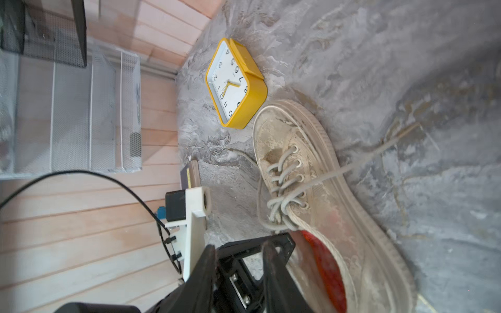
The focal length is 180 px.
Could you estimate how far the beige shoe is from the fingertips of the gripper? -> 11.7 cm.
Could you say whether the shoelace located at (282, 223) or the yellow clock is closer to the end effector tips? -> The shoelace.
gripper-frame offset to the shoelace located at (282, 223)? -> 4.4 cm right, 5.7 cm down, 7.5 cm forward.
